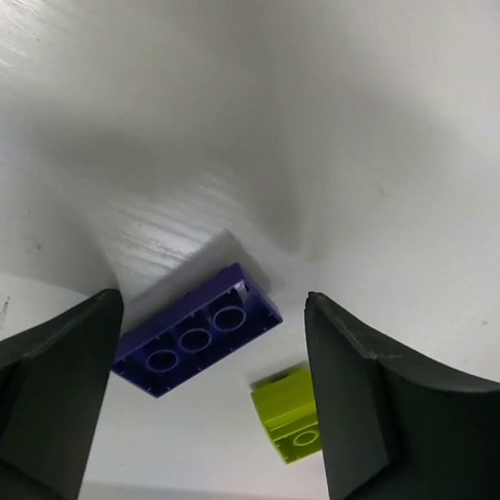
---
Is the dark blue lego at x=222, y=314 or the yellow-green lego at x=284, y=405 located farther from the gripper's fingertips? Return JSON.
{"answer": "yellow-green lego"}

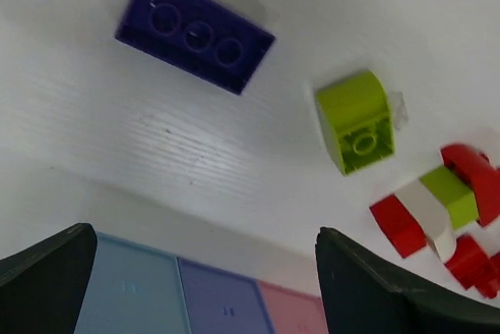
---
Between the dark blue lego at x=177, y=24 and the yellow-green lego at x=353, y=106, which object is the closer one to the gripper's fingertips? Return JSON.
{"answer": "dark blue lego"}

